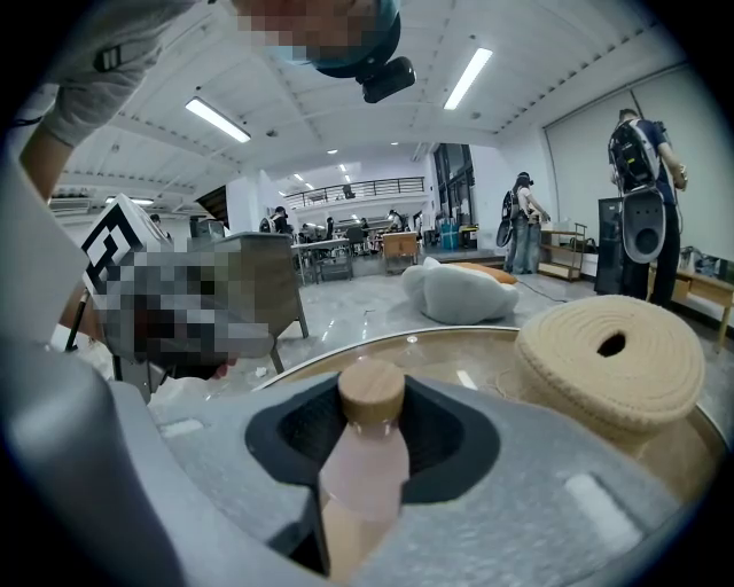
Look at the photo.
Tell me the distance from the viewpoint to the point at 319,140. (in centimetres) around 270.2 cm
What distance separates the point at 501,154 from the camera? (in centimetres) around 263.6 cm
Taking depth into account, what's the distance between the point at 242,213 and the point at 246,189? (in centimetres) around 56.7 cm
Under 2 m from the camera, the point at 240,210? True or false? false
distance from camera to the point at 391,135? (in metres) around 2.725 m
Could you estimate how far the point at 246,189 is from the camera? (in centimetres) around 314.0 cm
